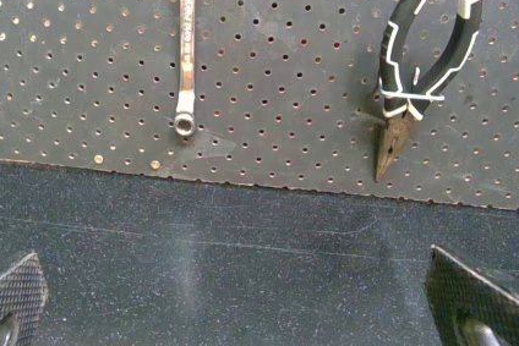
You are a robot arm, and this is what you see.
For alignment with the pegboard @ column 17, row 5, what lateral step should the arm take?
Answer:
From here, 0.184 metres left.
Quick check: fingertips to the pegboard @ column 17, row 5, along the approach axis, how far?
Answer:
Something like 0.247 metres.
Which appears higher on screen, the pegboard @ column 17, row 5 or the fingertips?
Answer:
In the image, the pegboard @ column 17, row 5 appears higher than the fingertips.
